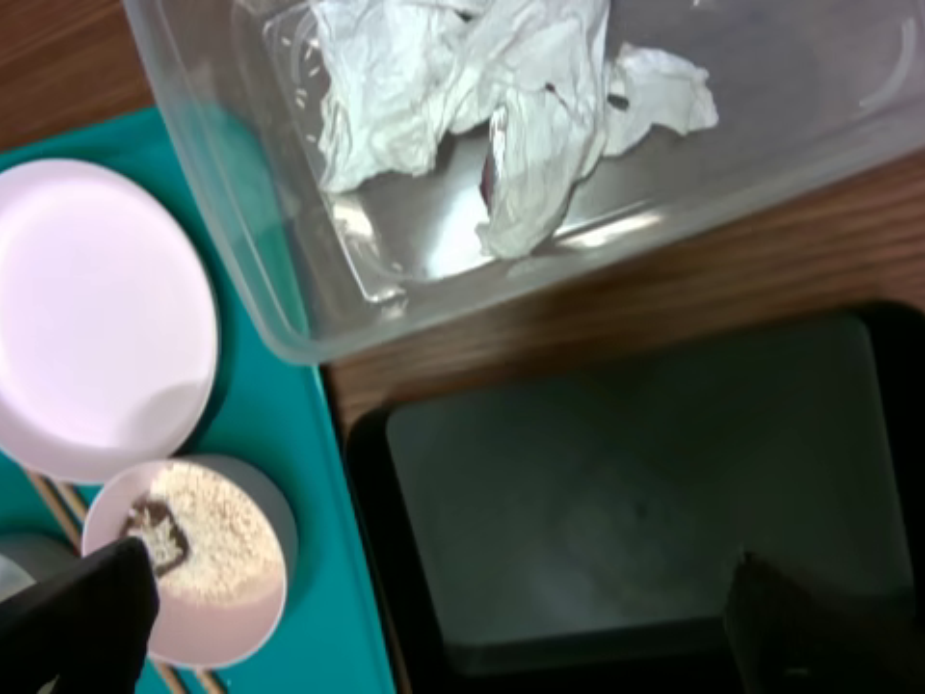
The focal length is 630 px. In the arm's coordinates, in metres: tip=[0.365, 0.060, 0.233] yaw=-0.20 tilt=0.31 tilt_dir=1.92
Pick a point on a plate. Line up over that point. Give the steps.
Plate: at (72, 301)
Where the gripper would land: (515, 334)
Offset right in the image ~ -0.261 m
Offset up in the image ~ 0.011 m
Image right, in the arm's axes = (cos(yaw), sin(yaw)) = (cos(-0.20), sin(-0.20)) = (0.980, -0.199)
Image up, in the arm's axes = (-sin(yaw), cos(yaw)) = (0.199, 0.980)
Move = offset right * image right + offset up * image up = -0.261 * (0.980, -0.199) + 0.011 * (0.199, 0.980) = (-0.254, 0.063) m
Goal = tip + move = (0.365, 0.060) + (-0.254, 0.063) = (0.111, 0.123) m
Length of the move = sqrt((-0.254)**2 + 0.063**2) = 0.262 m
Lined up to begin with (within 0.02 m)? 0.262 >= 0.02, so no
